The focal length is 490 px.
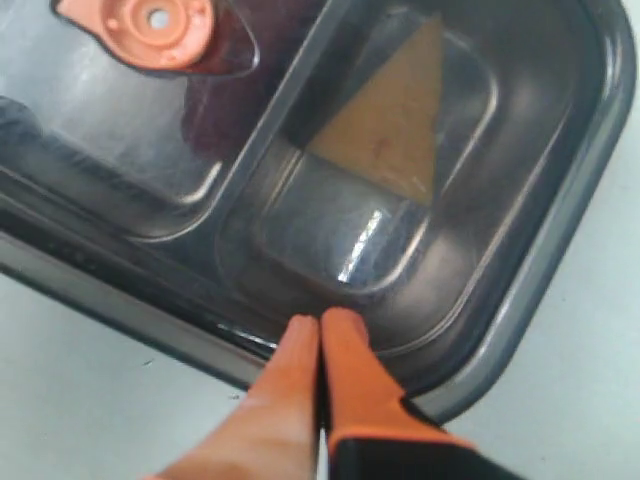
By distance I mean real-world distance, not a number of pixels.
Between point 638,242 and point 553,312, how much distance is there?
4.8cm

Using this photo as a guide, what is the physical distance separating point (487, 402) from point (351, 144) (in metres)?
0.12

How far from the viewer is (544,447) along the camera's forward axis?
0.22 meters

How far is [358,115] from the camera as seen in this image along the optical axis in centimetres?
19.6

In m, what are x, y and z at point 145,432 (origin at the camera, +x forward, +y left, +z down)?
(0.203, 0.071, 0.088)

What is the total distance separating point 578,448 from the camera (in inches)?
8.53

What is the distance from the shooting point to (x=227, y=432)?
71mm

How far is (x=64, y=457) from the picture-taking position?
20.2 cm

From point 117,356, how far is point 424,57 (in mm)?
172

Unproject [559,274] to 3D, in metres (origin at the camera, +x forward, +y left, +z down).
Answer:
(0.212, -0.103, 0.024)

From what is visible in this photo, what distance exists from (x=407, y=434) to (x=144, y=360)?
0.16 meters

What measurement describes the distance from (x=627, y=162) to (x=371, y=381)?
184 mm

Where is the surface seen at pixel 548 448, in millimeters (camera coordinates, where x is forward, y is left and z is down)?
(216, -100, 100)

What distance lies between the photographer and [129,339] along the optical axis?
0.20 metres

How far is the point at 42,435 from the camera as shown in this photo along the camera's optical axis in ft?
0.66

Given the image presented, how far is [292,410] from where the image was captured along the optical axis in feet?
0.25

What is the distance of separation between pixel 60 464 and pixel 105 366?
44 mm

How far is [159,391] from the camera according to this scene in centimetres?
20.3
